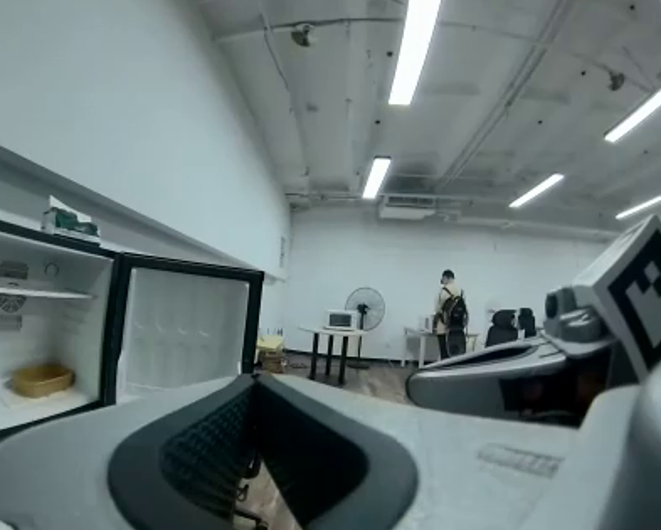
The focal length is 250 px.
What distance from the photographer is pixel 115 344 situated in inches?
19.72

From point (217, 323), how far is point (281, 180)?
12.886ft

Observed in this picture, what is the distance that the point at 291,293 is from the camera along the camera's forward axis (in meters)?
5.12

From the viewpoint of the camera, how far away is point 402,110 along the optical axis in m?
2.93

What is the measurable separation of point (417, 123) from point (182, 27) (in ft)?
9.90

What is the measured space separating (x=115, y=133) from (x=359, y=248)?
4.87 metres

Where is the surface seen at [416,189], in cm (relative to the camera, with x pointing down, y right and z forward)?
(-145.4, 171.8, 496.2)

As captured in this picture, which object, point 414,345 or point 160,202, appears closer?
point 160,202

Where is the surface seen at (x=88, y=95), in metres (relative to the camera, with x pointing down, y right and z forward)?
(-0.627, -0.828, 0.526)

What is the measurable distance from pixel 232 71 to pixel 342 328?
336.9 cm

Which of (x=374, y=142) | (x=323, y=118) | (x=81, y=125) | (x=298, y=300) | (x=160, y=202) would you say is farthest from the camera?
(x=298, y=300)

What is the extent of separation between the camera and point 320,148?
140.99 inches

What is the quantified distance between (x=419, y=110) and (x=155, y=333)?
11.647ft

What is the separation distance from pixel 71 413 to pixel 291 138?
3416 millimetres

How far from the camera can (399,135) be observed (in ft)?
11.40

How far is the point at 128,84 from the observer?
0.71 meters

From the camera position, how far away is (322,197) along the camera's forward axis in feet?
16.12

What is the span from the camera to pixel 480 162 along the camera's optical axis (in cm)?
405.9

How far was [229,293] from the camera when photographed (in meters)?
0.67

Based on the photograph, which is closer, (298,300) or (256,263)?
(256,263)

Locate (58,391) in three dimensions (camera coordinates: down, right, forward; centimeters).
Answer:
(37.1, -70.3, 39.7)

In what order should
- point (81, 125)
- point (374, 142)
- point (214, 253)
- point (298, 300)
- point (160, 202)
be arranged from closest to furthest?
point (81, 125) < point (160, 202) < point (214, 253) < point (374, 142) < point (298, 300)

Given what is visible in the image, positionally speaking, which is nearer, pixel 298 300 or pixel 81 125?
pixel 81 125
